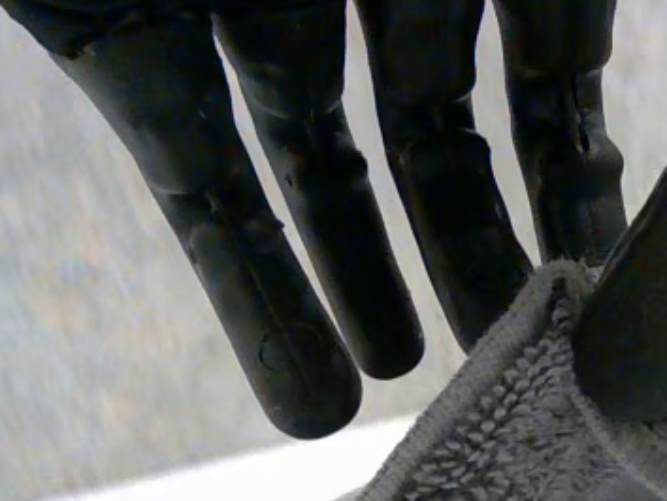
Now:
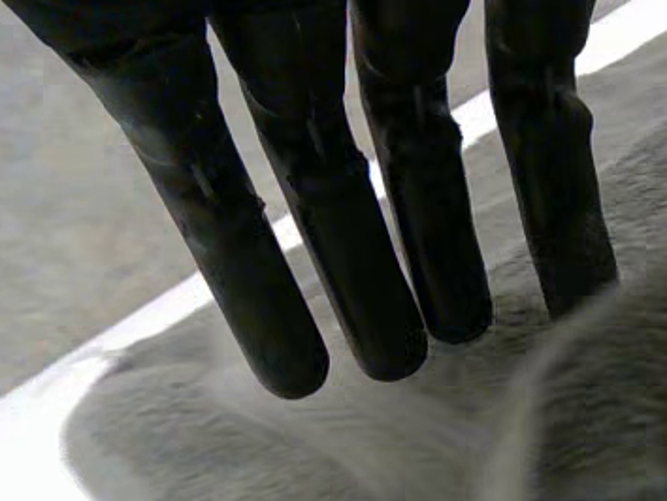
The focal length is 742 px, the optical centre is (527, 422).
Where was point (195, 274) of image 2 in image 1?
[206, 466]
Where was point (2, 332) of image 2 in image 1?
[12, 464]
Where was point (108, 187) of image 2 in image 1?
[165, 374]
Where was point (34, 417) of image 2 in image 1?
out of view
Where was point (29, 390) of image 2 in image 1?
out of view
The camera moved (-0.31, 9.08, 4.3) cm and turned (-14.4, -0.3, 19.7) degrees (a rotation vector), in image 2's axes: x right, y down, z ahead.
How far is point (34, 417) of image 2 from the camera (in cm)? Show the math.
In image 1: out of view, so can't triangulate
Depth: about 47.9 cm
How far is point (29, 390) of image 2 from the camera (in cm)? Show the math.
In image 1: out of view, so can't triangulate
Depth: about 52.8 cm
